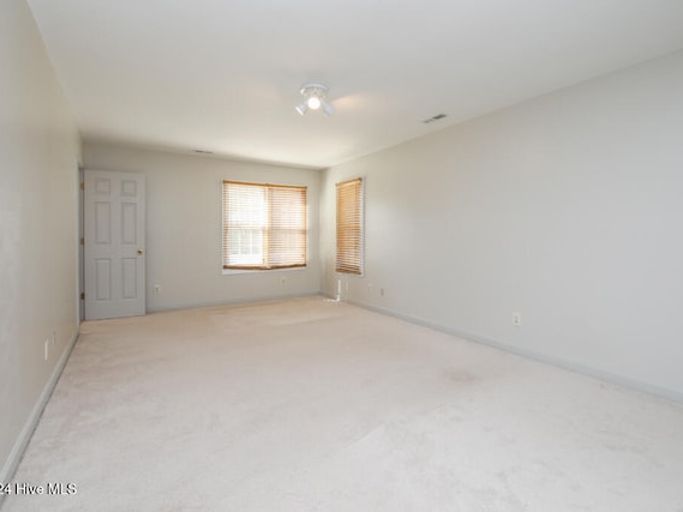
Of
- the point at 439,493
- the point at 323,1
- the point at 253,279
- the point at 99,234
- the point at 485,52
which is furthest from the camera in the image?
the point at 253,279

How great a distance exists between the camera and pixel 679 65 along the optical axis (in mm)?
2574

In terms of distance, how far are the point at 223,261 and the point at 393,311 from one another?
298cm

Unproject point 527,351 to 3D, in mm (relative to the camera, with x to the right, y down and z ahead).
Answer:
(1837, 948, 3560)

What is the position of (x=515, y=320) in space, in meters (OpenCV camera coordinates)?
(1.77, 0.66, 3.68)

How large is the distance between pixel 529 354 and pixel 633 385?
849mm

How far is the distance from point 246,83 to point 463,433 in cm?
316

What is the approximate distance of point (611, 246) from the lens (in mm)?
2936

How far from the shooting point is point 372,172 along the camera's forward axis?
5702 millimetres

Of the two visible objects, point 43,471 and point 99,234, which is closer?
point 43,471

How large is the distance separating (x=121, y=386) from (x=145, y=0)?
8.74 feet

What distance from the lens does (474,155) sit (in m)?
4.07

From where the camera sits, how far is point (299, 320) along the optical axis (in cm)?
506

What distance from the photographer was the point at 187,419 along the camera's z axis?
7.78ft

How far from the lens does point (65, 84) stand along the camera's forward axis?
3.28 m

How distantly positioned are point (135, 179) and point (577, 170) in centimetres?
549

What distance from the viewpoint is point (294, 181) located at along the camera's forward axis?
6849 mm

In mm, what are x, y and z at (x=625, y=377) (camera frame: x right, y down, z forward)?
(2264, 965, 2853)

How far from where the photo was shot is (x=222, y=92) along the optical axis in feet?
11.1

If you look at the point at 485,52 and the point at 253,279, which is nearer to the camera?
the point at 485,52

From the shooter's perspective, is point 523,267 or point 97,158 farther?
point 97,158

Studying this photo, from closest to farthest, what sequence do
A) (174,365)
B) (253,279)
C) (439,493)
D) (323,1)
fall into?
(439,493), (323,1), (174,365), (253,279)

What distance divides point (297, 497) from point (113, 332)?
12.4 ft
